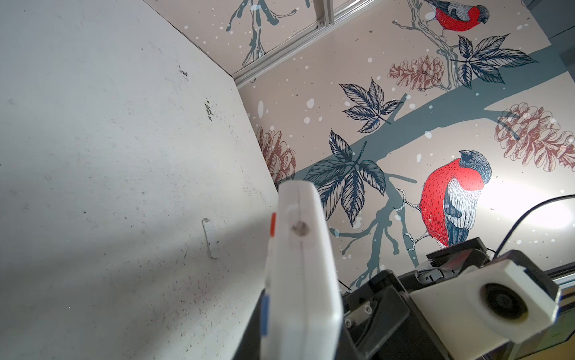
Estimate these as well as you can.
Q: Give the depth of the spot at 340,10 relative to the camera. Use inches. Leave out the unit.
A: 30.2
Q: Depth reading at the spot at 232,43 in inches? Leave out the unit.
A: 28.9
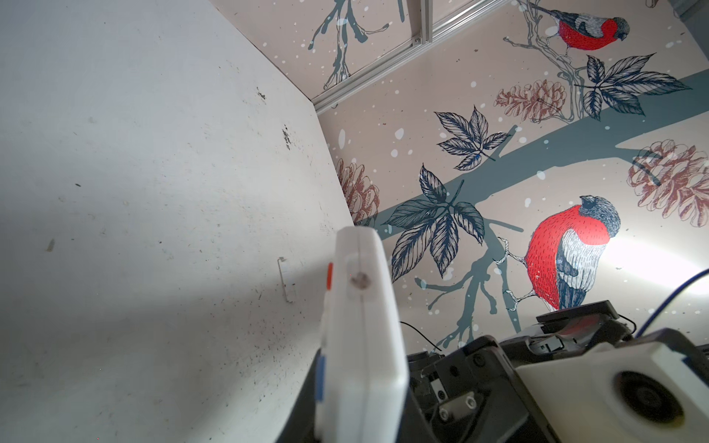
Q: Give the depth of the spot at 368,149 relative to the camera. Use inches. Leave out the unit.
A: 33.5
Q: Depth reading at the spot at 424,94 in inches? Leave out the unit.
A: 31.3
